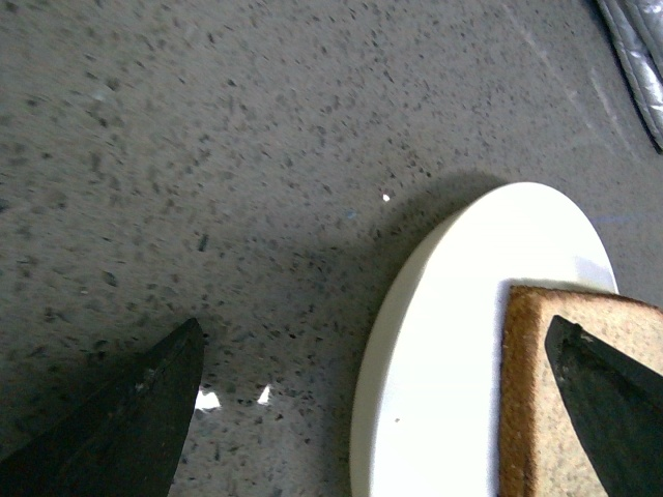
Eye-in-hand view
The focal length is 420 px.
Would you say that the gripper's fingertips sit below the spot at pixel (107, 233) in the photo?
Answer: yes
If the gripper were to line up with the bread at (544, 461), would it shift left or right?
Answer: right
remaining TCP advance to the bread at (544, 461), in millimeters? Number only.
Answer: 20
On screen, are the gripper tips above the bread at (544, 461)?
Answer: yes
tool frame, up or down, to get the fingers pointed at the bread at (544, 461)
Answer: down
